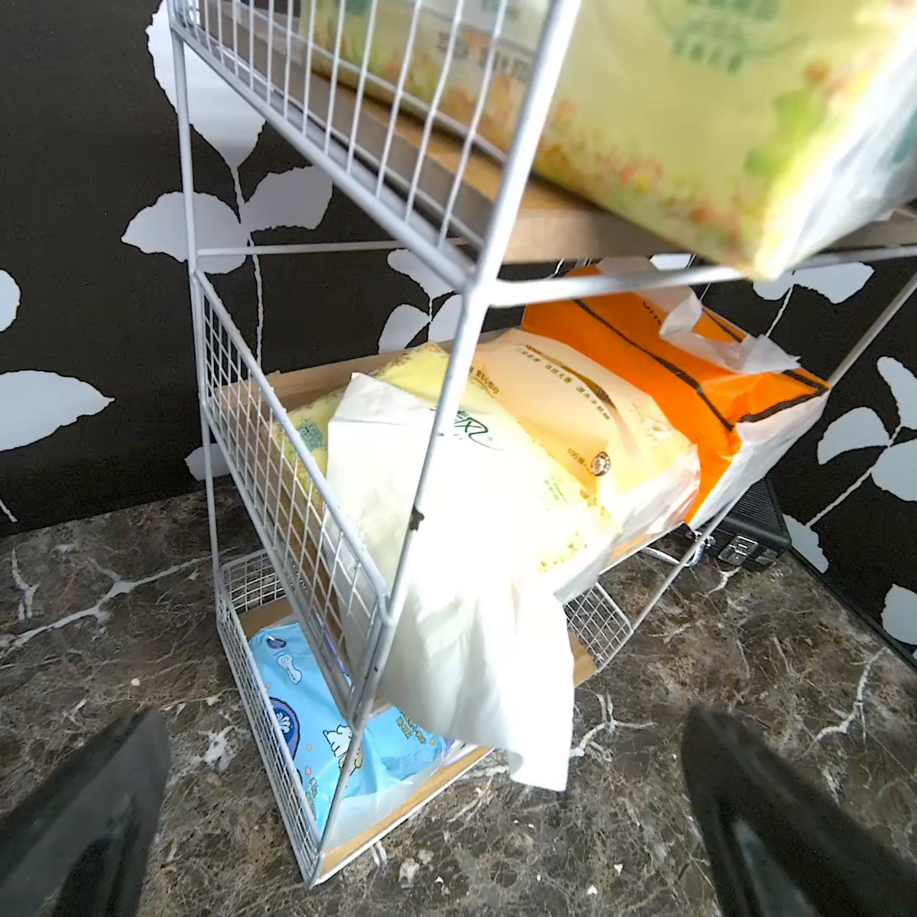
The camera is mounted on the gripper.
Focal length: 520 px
**Question:** How far does the arm still need to advance before the fingertips are even with the cream pack @ [586, 419] in metres? No need to be exact. Format: JSON
**Answer:** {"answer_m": 0.16}

**Question:** How far does the arm still need to advance before the fingertips are even with the orange pack @ [666, 357] in metres? No need to be exact. Format: JSON
**Answer:** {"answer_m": 0.21}

**Question:** How far does the arm still need to advance before the fingertips are even with the white-wrapped pack @ [450, 636] in metres? No need to be exact. Format: JSON
**Answer:** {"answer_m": 0.05}

**Question:** side-to-side offset of the cream pack @ [586, 419] from fingertips
Answer in metres. No need to be exact. Format: JSON Count right as positive.
**Answer:** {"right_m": 0.07}

